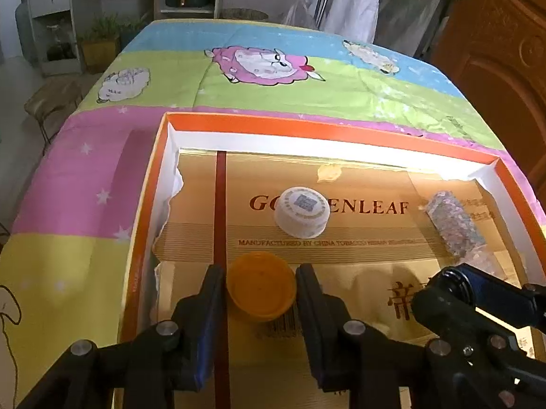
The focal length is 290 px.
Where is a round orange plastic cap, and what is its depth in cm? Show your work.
Position in the image: (261, 291)
Opposite edges: (242, 255), (281, 314)
Apparent size = √((281 − 242)² + (314 − 255)²) = 71 px
Real size ≈ 3.0 cm
Depth = focal length × real size ÷ apparent size = 290 × 3.0 ÷ 71 = 12.3 cm
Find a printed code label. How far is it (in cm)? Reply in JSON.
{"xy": [306, 203], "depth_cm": 16.0}
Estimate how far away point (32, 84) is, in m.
1.307
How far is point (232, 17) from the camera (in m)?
1.439
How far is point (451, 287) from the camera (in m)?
0.119
